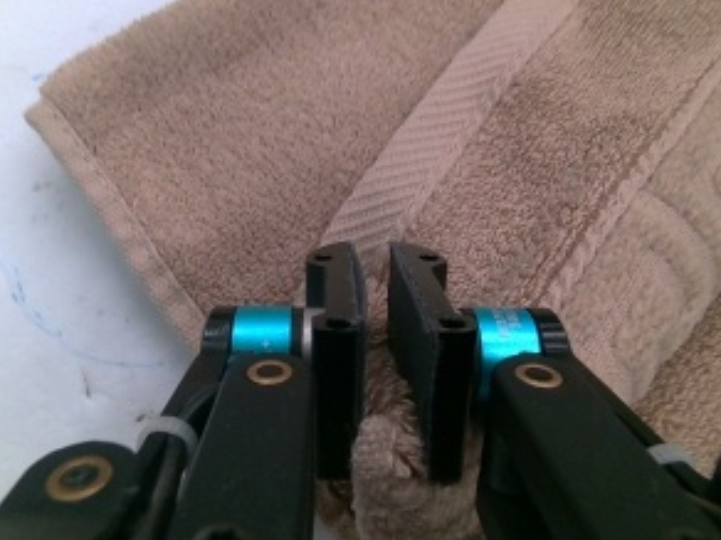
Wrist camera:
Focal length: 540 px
<question>For the log: distance between the point at (714, 117) and the point at (72, 321), in millimeters?</question>
<answer>about 164 millimeters</answer>
<question>What's the camera depth reading for the point at (67, 272), in millimeters?</question>
<answer>about 124 millimeters</answer>
<question>Tell me the distance from the viewpoint to the point at (455, 262). [millimeters]</question>
<answer>about 113 millimeters</answer>
<question>Would the point at (500, 8) be farther from the viewpoint than the point at (109, 420)?</question>
<answer>yes</answer>
<question>What's the depth of the point at (72, 321) in this frame, in millimeters?</question>
<answer>about 120 millimeters</answer>
<question>In terms of depth, which comes first from the camera: the point at (554, 252) or the point at (714, 117)?</question>
<answer>the point at (554, 252)</answer>
<question>What is the true 3D distance from the point at (500, 8) to the point at (455, 262), in millimeters?</question>
<answer>about 97 millimeters</answer>
